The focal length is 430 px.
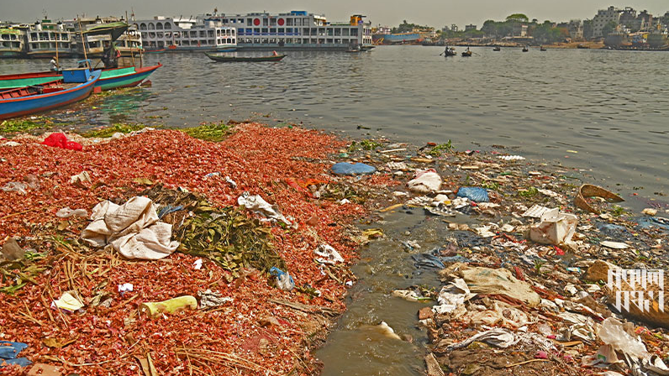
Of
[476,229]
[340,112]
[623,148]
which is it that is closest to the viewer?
[476,229]

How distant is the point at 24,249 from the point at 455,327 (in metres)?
4.53

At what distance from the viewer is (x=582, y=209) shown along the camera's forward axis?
27.2ft

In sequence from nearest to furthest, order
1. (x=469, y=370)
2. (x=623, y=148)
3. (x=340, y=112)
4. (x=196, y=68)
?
1. (x=469, y=370)
2. (x=623, y=148)
3. (x=340, y=112)
4. (x=196, y=68)

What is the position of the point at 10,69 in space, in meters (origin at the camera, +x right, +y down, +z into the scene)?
(-36.59, -13.40, 50.36)

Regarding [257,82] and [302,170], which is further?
[257,82]

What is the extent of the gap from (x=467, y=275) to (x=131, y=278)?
399 centimetres

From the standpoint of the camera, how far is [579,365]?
3998 mm

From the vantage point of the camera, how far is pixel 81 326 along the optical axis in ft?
11.7

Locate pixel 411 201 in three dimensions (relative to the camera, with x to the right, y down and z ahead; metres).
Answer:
(1.53, 0.28, 8.59)

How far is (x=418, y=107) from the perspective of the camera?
21.1 meters

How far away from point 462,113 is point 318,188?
12374mm

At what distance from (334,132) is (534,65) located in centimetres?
4899

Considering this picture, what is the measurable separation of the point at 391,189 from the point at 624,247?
434cm

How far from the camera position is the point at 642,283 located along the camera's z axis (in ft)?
17.8

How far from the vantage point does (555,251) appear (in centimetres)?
655

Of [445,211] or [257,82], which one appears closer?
[445,211]

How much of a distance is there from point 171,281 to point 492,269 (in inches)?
156

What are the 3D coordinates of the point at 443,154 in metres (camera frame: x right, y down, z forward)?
(3.08, -0.93, 12.20)

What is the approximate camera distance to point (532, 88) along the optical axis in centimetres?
2965

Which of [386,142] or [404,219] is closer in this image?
[404,219]

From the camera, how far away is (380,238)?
23.0 feet

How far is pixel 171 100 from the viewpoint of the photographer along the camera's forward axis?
23.5 meters
